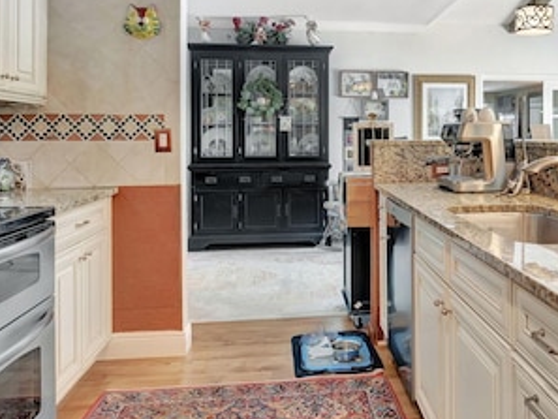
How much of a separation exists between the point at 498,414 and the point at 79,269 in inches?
79.2

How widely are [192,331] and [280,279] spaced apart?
1287 mm

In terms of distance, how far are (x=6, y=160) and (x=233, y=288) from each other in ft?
6.53

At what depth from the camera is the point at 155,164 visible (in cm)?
315

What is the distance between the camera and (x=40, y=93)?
3.00 m

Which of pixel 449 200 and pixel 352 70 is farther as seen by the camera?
pixel 352 70

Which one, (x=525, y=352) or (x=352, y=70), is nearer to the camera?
(x=525, y=352)

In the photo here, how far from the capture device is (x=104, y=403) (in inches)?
106

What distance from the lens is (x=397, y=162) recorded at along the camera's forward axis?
3.18 metres

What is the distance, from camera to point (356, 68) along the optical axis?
6331 mm

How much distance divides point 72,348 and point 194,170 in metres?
3.35

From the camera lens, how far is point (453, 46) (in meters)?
6.33

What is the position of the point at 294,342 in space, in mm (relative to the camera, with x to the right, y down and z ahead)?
(108, 733, 3226)

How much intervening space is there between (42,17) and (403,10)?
3818 millimetres

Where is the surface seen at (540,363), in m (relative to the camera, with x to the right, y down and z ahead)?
(0.53, 0.31, 1.09)

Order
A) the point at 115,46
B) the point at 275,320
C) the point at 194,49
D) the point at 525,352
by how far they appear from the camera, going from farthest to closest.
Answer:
the point at 194,49 → the point at 275,320 → the point at 115,46 → the point at 525,352

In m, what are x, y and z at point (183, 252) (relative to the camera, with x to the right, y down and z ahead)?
(-0.50, 0.22, 3.25)

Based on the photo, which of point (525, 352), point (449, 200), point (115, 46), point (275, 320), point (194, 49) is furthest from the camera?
point (194, 49)

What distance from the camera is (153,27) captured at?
9.86 feet

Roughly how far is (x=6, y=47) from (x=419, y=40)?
4.84 metres

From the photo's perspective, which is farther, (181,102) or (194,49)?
(194,49)

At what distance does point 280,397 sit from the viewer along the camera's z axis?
2.59 m

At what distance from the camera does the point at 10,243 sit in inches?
79.1
